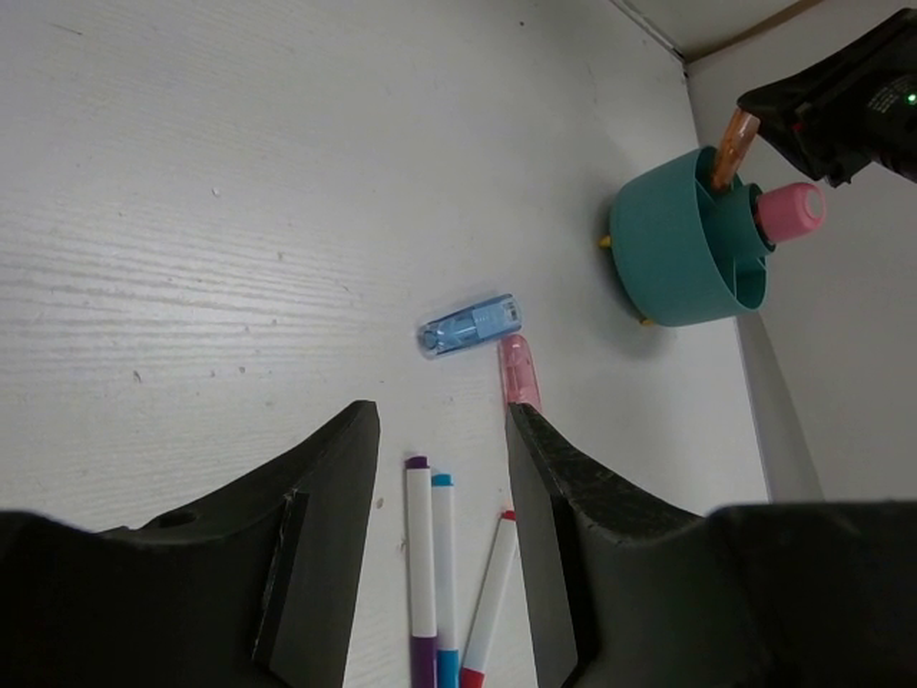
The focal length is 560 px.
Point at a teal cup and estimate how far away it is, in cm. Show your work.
Position in the image: (689, 250)
Edges: (672, 161), (708, 320)
Apparent size = sqrt((708 - 672)^2 + (320 - 161)^2) = 163 px
Physical size: about 13.8 cm
Distance = focal length * physical size / apparent size = 560 * 13.8 / 163 = 47.4 cm
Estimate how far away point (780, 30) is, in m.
0.75
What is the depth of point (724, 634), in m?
0.04
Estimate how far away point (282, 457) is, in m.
0.10
